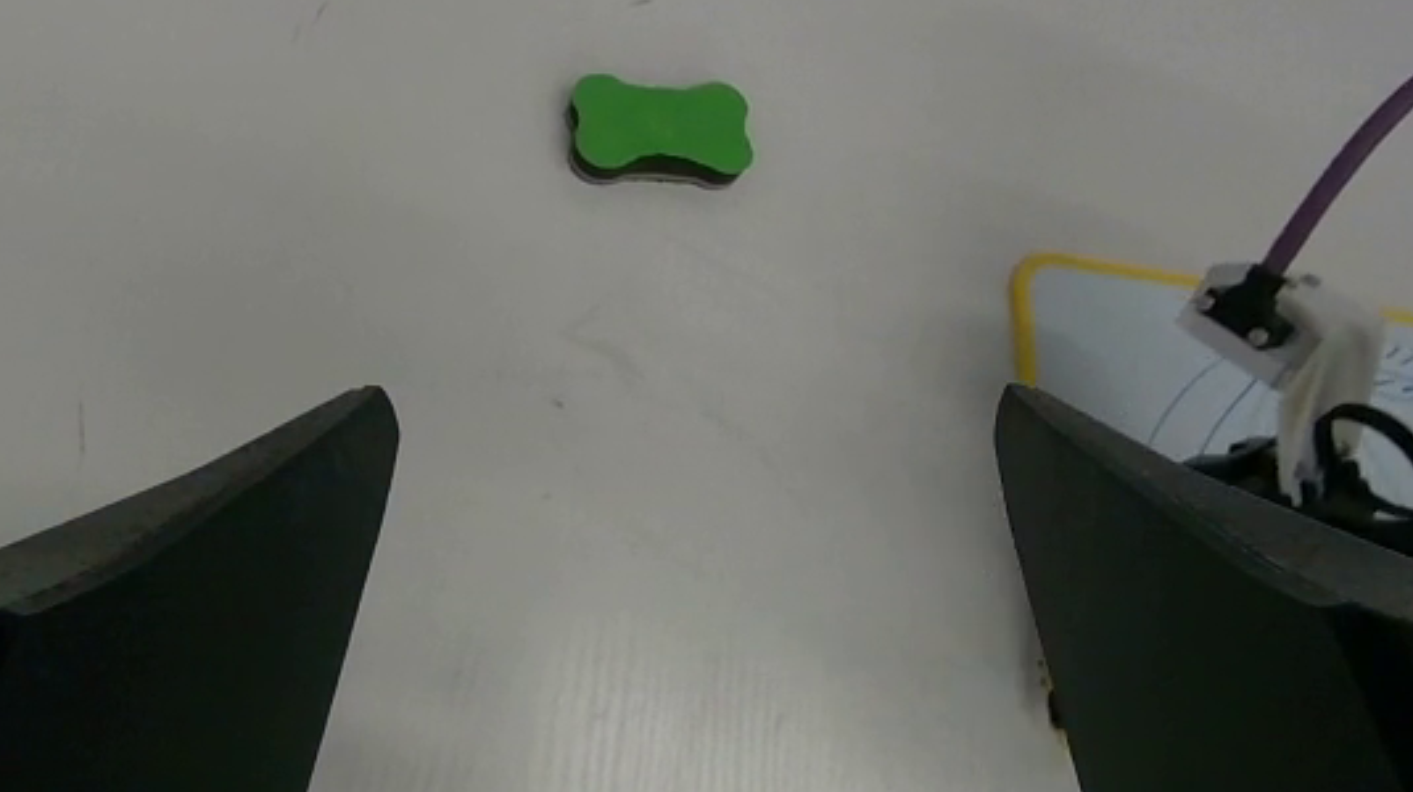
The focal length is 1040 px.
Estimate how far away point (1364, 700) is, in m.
0.07
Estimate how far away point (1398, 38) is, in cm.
60.4
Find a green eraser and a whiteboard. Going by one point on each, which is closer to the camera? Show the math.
Green eraser: pixel (635, 130), depth ≈ 40.1 cm
Whiteboard: pixel (1100, 341), depth ≈ 45.3 cm
Compare the depths: 40.1 < 45.3
Closer to the camera: green eraser
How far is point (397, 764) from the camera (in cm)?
31.3
